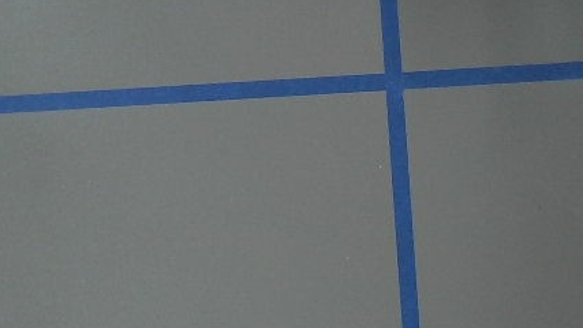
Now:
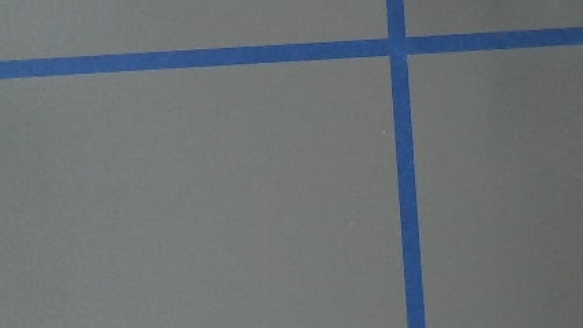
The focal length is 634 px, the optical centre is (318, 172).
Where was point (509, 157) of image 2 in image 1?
[505, 191]
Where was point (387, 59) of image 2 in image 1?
[383, 94]
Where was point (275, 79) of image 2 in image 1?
[272, 114]
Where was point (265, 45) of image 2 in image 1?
[263, 80]
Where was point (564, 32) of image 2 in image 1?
[559, 66]
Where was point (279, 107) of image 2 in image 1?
[276, 141]
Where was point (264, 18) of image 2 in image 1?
[261, 53]
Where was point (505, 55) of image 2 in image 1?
[501, 89]
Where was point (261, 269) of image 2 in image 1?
[259, 303]
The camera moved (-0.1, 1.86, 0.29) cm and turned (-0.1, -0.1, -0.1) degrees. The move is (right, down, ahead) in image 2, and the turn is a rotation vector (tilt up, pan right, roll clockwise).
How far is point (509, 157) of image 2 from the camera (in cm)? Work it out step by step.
Same point in image 1: (505, 191)
Lens distortion: small
Corrected for the turn = (505, 191) rotated by (0.1, 0.1, 0.1) degrees = (506, 190)
Parallax in y = 190 - 157 = 33 px
Pixels from centre = 190 - 172 = 18 px
Depth = (focal length × move down - pixels from centre × move ahead) / parallax = (634 × 1.86 - 18 × 0.29) / 33 = (1179.24 - 5.22) / 33 = 1174.02 / 33 = 35.6 cm
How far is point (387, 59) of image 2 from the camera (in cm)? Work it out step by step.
Same point in image 1: (383, 94)
Lens distortion: small
Corrected for the turn = (383, 94) rotated by (0.1, 0.1, 0.1) degrees = (384, 93)
Parallax in y = 93 - 59 = 34 px
Pixels from centre = 93 - 172 = -79 px
Depth = (focal length × move down - pixels from centre × move ahead) / parallax = (634 × 1.86 - (-79) × 0.29) / 34 = (1179.24 - (-22.91)) / 34 = 1202.15 / 34 = 35.4 cm
